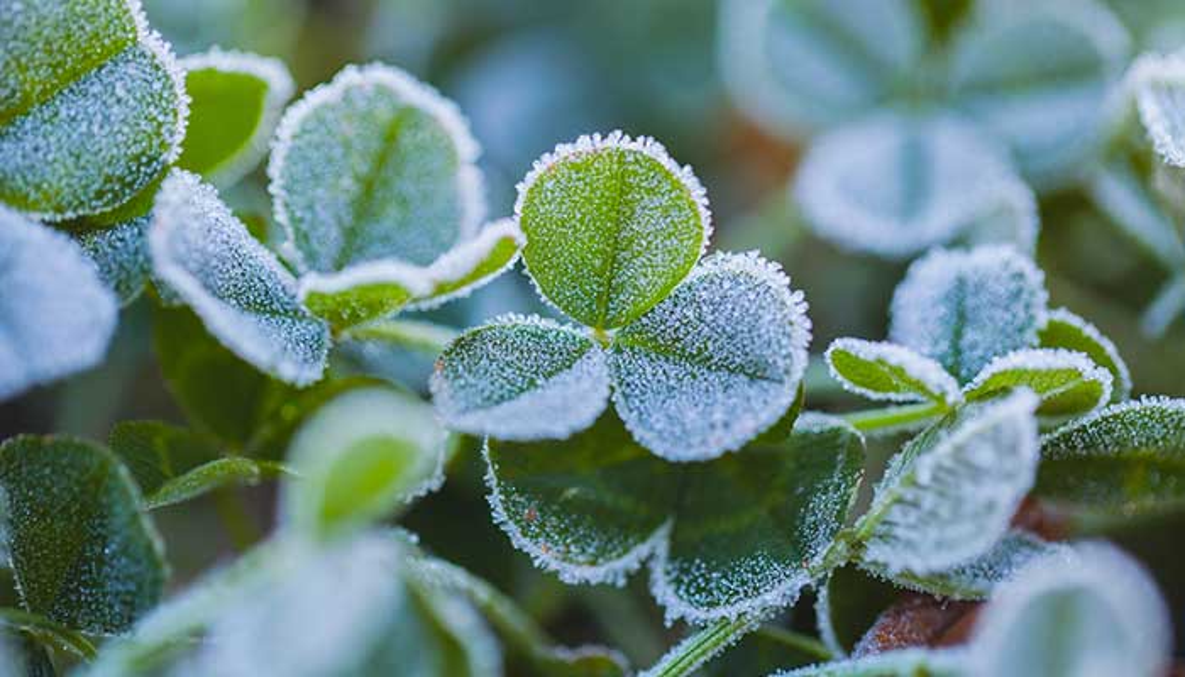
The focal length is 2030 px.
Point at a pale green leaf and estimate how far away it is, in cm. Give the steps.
Position in the image: (711, 359)
Endpoints: (637, 439), (788, 278)
Apparent size = √((788 − 637)² + (439 − 278)²) = 221 px
Real size ≈ 1.1 cm
Depth = focal length × real size ÷ apparent size = 2030 × 1.1 ÷ 221 = 10.1 cm
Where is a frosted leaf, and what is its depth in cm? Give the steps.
Position in the image: (911, 187)
Endpoints: (796, 178), (1031, 197)
Apparent size = √((1031 − 796)² + (197 − 178)²) = 236 px
Real size ≈ 1.7 cm
Depth = focal length × real size ÷ apparent size = 2030 × 1.7 ÷ 236 = 14.6 cm
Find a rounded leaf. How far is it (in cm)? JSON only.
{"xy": [610, 227], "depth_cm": 10.8}
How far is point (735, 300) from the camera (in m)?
0.10
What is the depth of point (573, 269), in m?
0.11
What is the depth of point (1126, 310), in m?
0.15
